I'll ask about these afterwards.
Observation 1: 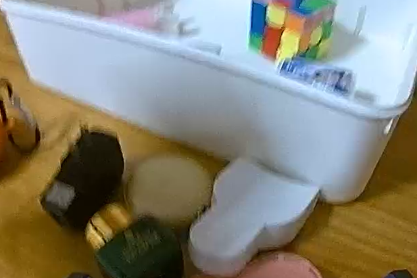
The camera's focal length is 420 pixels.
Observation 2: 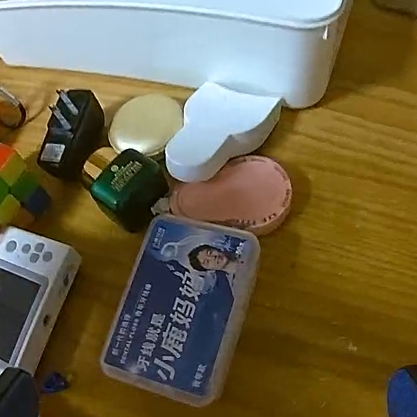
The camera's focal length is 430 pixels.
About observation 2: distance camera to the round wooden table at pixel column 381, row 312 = 10 inches
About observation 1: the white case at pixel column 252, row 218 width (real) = 2 inches
